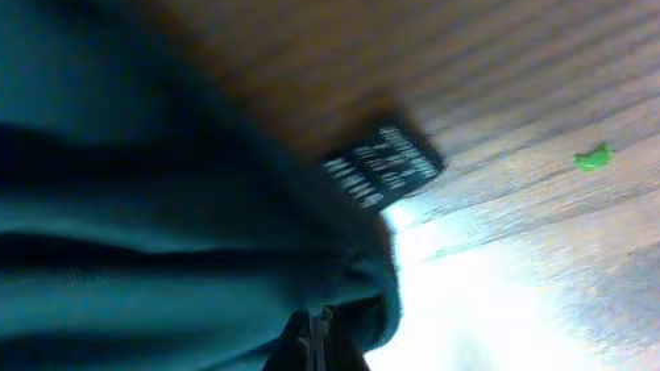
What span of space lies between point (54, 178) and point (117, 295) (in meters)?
0.03

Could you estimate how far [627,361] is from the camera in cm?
12.8

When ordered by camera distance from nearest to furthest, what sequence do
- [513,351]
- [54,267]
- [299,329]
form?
[299,329] < [54,267] < [513,351]

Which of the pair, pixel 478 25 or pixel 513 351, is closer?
pixel 478 25

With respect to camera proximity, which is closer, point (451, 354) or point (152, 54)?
point (152, 54)

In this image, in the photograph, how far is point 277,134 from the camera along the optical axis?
97 mm

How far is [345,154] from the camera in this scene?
9.8 cm

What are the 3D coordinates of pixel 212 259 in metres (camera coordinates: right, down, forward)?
(-0.030, 0.019, 0.108)

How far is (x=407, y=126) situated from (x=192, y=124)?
48 millimetres

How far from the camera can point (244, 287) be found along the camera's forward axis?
0.11 meters

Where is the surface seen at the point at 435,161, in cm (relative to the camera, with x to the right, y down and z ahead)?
(2.4, -0.6, 9.9)

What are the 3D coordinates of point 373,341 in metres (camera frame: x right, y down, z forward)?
(0.012, 0.045, 0.123)

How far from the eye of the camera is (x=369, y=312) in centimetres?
11.8

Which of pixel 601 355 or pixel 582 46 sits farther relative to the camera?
pixel 601 355

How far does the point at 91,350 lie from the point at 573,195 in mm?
134

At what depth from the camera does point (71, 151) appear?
3.74 inches

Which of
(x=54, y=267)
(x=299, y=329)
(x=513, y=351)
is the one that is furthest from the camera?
(x=513, y=351)

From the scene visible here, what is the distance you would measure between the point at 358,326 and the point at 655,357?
0.291ft

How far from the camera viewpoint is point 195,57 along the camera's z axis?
89mm

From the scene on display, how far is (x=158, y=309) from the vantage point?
0.368ft

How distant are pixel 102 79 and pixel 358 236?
0.07m

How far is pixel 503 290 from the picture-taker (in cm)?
11.7

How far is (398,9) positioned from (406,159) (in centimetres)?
3.2
